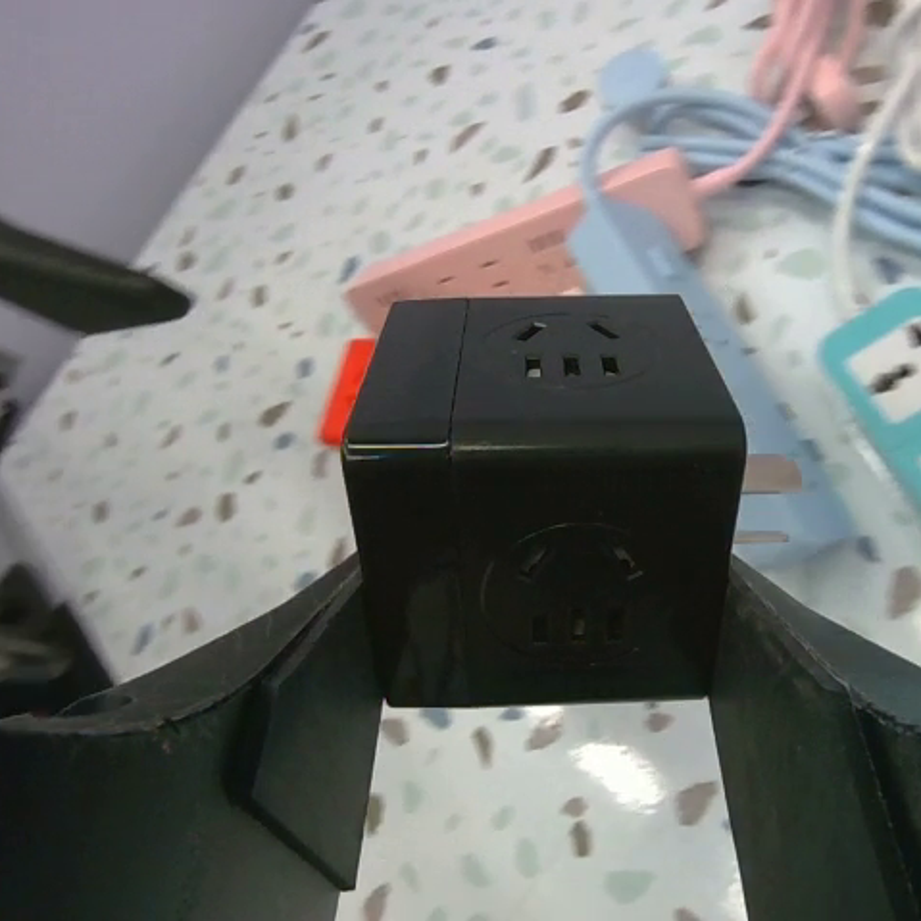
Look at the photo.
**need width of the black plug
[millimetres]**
About 56mm across.

